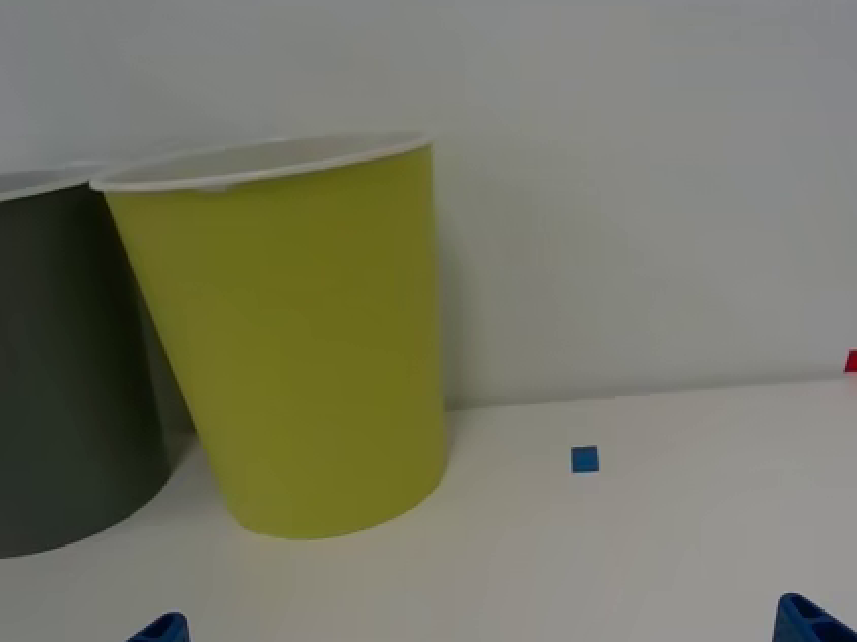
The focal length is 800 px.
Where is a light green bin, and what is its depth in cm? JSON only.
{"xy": [295, 344], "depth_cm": 46.4}
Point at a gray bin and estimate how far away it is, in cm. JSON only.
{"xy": [61, 366], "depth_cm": 53.0}
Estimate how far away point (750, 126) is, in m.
0.547
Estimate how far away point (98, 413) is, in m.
0.558
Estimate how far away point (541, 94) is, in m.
0.558
